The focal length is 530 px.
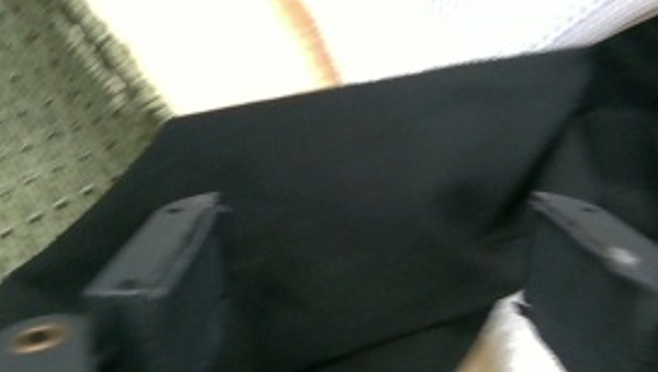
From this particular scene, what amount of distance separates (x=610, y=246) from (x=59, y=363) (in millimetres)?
80

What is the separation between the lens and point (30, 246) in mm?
245

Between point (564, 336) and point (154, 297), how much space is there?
69 mm

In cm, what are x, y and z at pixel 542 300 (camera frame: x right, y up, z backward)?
(4.1, -2.2, -10.0)

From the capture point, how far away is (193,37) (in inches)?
12.88

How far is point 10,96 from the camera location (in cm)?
28.7

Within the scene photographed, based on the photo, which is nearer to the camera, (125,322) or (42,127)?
(125,322)

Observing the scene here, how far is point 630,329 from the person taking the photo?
7.4 centimetres

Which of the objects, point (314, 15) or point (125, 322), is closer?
point (125, 322)

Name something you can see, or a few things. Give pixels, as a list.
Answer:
- black garment [367,181]

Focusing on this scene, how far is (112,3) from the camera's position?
0.335 metres

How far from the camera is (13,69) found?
29.7 centimetres

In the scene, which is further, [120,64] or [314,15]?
[314,15]

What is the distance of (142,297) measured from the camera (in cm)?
6.8

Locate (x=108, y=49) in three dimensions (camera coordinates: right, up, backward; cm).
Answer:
(-10.1, 6.2, -24.3)

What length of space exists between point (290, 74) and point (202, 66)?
2.05 inches

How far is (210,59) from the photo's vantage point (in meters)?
0.320

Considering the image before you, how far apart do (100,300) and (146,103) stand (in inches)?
7.44
